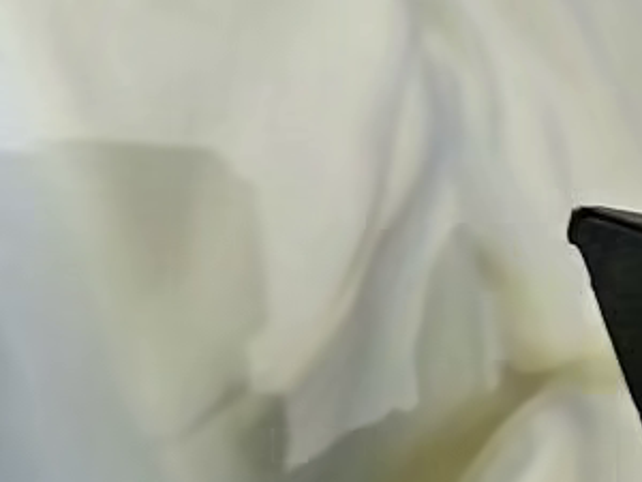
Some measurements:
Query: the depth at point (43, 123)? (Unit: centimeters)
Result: I'd estimate 10.3 cm.
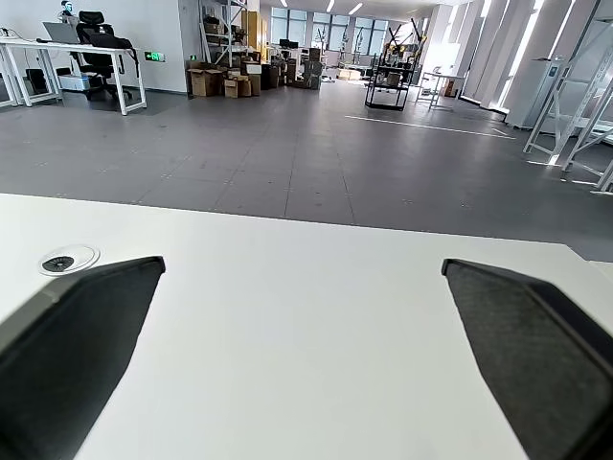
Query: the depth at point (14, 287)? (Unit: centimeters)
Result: I'd estimate 30.3 cm.
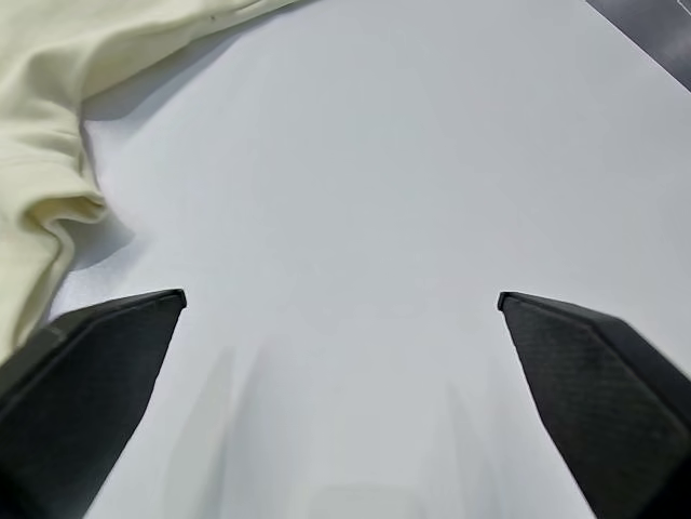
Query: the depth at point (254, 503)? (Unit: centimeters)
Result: I'd estimate 12.4 cm.
